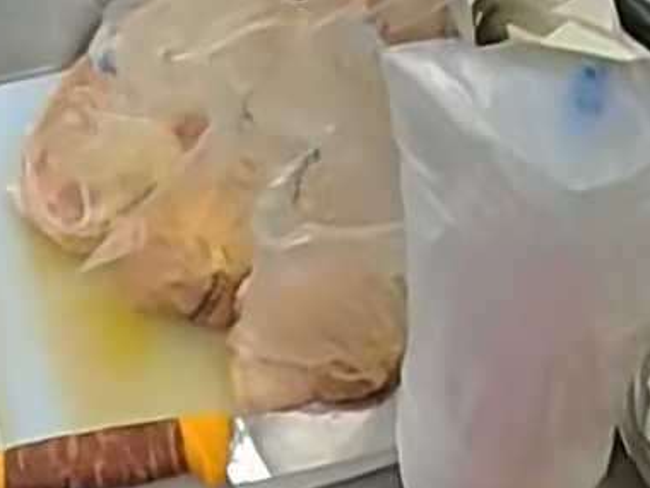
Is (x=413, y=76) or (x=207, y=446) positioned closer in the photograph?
(x=413, y=76)

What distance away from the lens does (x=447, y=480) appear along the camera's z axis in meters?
0.519

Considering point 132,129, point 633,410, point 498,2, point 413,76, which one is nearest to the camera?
point 413,76

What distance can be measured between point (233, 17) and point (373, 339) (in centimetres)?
21.4

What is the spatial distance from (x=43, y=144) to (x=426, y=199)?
1.229 ft

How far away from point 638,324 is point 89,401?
1.284 ft

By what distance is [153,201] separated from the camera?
28.76 inches

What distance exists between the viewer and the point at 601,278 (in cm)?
44.3

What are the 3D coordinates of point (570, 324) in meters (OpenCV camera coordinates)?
(0.090, 0.029, 0.454)

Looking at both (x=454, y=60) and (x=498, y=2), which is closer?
(x=454, y=60)

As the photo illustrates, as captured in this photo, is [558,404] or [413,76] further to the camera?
[558,404]

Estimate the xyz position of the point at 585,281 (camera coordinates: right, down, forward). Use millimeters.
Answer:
(94, 14, 445)

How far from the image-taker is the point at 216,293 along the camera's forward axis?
0.716m

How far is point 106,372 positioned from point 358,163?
202 millimetres

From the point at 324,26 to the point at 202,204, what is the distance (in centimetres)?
13.9

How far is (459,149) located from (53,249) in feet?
1.332

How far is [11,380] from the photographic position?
771 millimetres

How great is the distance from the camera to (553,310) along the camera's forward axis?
1.486 feet

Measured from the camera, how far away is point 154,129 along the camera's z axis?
0.737 m

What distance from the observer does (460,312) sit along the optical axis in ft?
1.531

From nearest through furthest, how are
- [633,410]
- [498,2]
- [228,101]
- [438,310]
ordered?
[438,310]
[633,410]
[228,101]
[498,2]

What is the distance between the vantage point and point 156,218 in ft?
2.386

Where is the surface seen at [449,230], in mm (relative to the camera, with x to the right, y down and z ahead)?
(45, -5, 450)
